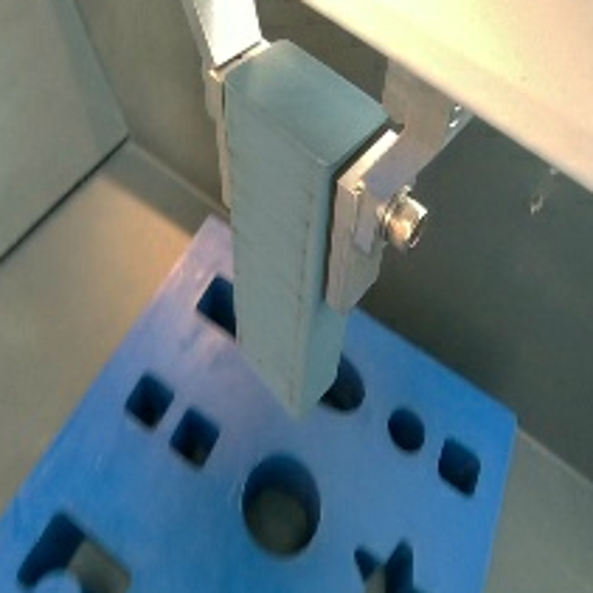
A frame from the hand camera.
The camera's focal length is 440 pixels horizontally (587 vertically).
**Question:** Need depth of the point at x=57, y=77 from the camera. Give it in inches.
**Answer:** about 14.7 inches

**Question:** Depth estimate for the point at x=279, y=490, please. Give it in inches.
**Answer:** about 11.1 inches

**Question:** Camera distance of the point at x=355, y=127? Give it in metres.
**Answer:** about 0.117 metres

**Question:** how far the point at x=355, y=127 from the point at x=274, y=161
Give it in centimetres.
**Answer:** about 2.3 centimetres

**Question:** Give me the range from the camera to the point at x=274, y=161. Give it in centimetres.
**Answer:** about 12.3 centimetres

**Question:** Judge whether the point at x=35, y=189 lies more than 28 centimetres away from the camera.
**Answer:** yes

